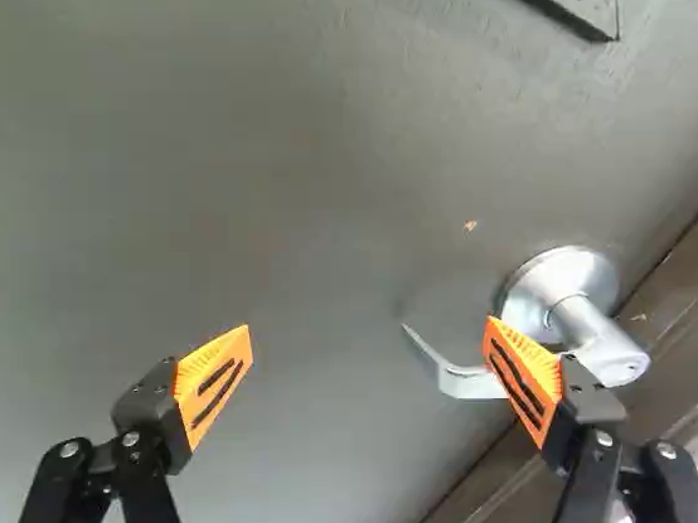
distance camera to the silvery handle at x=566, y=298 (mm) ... 203
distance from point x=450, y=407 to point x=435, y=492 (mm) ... 162
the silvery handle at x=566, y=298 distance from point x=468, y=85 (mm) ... 155
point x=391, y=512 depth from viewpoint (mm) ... 373
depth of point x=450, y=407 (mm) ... 280
